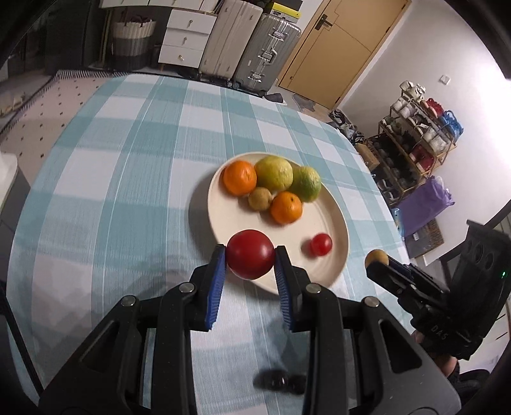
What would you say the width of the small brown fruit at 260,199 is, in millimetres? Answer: 32 mm.
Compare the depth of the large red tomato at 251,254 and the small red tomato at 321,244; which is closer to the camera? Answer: The large red tomato.
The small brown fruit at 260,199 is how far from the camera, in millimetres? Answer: 250 mm.
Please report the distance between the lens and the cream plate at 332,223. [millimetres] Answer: 301 mm.
